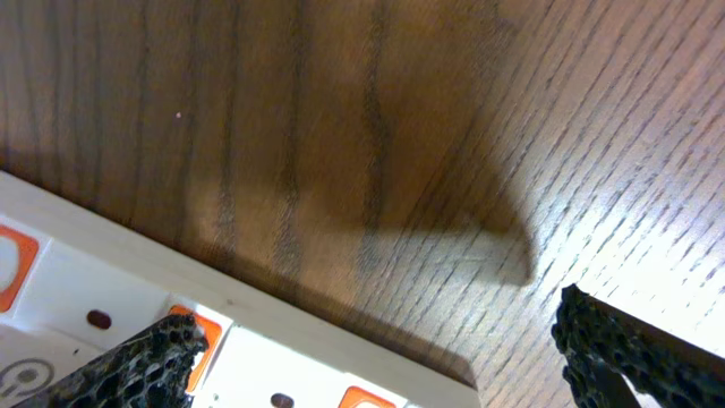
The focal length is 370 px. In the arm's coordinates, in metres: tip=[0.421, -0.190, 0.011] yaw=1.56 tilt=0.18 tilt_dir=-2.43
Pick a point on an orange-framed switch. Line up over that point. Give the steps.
Orange-framed switch: at (26, 244)
Going straight down, the gripper lands at: (366, 294)
Error right in the image ≈ -0.091 m
Error up in the image ≈ 0.021 m
Image right, in the arm's axes = (cos(yaw), sin(yaw)) = (cos(1.56), sin(1.56)) = (0.011, 1.000)
Image up, in the arm's axes = (-sin(yaw), cos(yaw)) = (-1.000, 0.011)
Move = error right * image right + error up * image up = -0.091 * (0.011, 1.000) + 0.021 * (-1.000, 0.011) = (-0.022, -0.091) m
New position = tip + move = (0.421, -0.190) + (-0.022, -0.091) = (0.399, -0.281) m
Length of the move = sqrt((-0.022)^2 + (-0.091)^2) = 0.094 m
Lined up before moving (within 0.02 m)? 0.094 >= 0.02, so no
